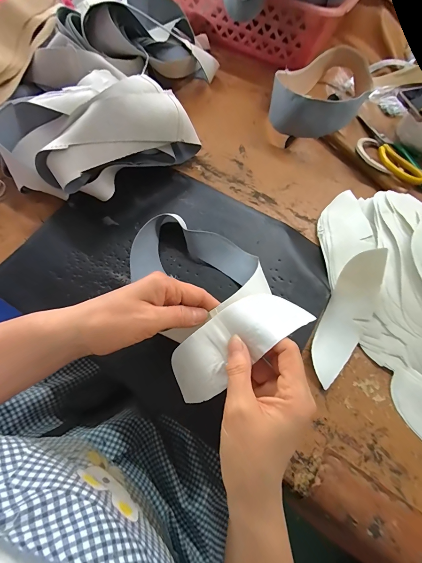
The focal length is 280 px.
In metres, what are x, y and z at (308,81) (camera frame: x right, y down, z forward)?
(0.196, -0.406, 0.562)

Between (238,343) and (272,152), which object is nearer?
(238,343)

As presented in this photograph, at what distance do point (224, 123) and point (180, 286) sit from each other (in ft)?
1.37

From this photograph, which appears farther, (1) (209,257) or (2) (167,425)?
(2) (167,425)

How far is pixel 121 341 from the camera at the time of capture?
232mm

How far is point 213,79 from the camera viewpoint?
572mm

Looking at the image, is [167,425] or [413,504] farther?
[167,425]

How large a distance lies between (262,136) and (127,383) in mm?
515

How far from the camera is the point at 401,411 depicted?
350mm

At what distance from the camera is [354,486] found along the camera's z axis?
31.6 cm

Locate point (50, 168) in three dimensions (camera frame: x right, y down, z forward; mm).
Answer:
(-218, -154, 379)

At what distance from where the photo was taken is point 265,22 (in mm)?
537

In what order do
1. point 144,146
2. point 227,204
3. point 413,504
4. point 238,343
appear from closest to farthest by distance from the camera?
1. point 238,343
2. point 413,504
3. point 144,146
4. point 227,204

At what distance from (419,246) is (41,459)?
479 mm

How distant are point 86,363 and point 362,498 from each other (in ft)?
1.34

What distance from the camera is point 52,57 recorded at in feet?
1.53

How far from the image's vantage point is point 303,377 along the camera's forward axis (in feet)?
0.71

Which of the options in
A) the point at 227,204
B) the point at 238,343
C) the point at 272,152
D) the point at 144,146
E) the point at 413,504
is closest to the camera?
the point at 238,343

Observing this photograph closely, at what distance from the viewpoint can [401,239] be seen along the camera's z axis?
1.262 ft

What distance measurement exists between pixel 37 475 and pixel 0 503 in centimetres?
2.5

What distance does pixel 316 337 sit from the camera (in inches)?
15.06

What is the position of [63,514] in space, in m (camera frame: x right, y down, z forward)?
(-0.096, 0.151, 0.180)

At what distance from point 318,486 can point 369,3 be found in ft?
3.10
